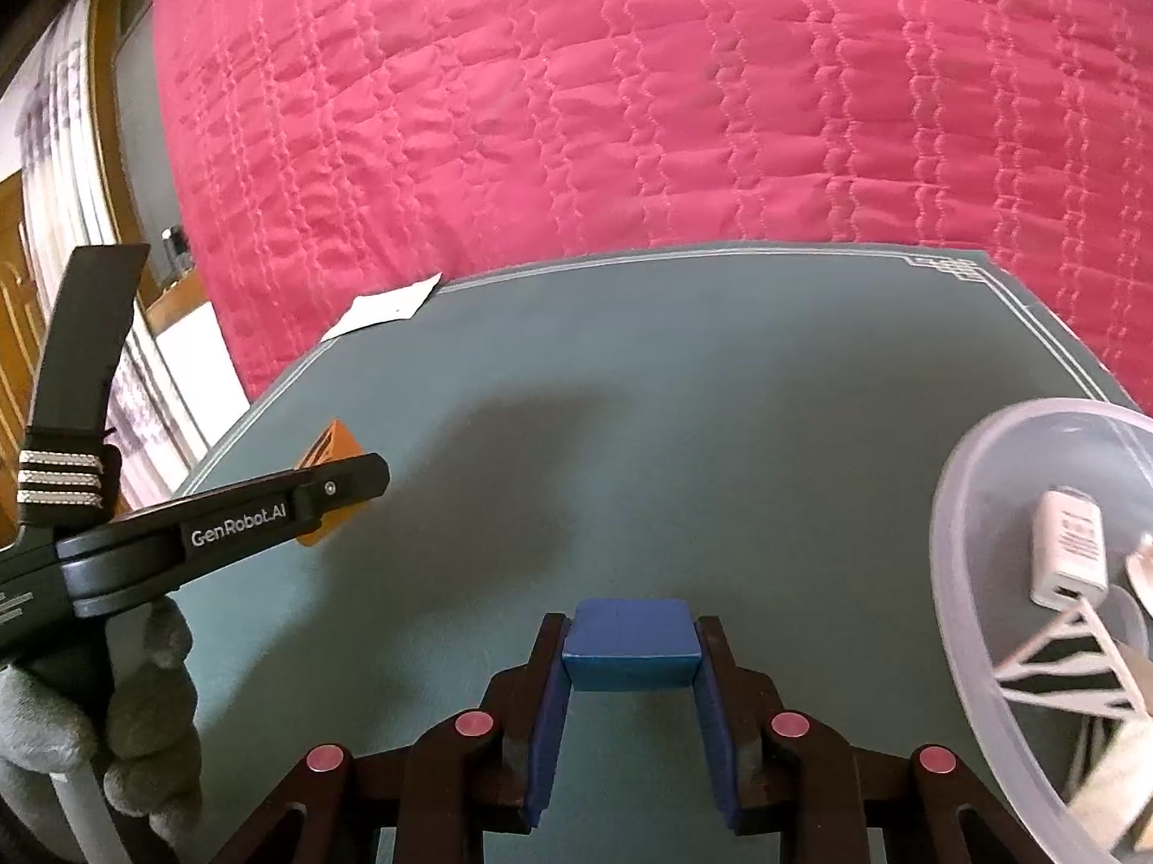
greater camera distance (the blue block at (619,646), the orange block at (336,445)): The orange block.
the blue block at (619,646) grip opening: 3 cm.
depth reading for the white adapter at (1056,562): 13 cm.
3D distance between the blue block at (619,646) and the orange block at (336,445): 16 cm.
